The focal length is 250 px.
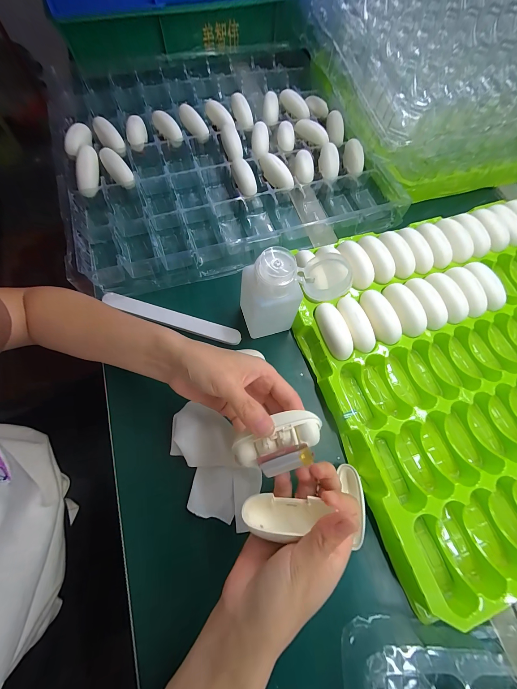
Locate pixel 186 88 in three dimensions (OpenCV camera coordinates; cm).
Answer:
(-12.7, -45.0, 44.9)

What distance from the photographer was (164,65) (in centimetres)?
46.3

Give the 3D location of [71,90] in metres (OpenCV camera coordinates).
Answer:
(-0.297, -0.404, 0.406)

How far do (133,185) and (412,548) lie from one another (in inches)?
20.65

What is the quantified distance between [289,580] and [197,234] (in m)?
0.380

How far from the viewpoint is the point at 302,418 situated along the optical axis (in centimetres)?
18.1

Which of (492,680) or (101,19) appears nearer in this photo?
(492,680)

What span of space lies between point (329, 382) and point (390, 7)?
1.719 ft

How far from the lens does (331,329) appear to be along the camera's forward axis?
0.905ft

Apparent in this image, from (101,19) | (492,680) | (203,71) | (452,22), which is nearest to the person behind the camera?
(492,680)

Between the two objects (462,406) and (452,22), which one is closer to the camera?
(462,406)

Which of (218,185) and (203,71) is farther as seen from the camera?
(203,71)

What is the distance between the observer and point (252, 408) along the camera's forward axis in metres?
0.181

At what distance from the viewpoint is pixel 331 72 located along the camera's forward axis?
0.392m

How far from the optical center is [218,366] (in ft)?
0.647

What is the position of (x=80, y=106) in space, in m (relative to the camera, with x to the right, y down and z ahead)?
(-0.289, -0.388, 0.415)

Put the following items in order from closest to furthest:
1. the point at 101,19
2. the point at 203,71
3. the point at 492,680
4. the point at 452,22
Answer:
the point at 492,680 → the point at 452,22 → the point at 101,19 → the point at 203,71

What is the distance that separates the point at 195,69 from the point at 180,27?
0.187ft

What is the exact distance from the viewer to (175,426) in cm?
24.7

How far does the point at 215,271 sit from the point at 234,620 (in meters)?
0.321

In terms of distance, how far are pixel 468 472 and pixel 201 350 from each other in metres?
0.287

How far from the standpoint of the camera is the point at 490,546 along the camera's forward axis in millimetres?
247

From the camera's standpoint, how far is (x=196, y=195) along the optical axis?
382 mm
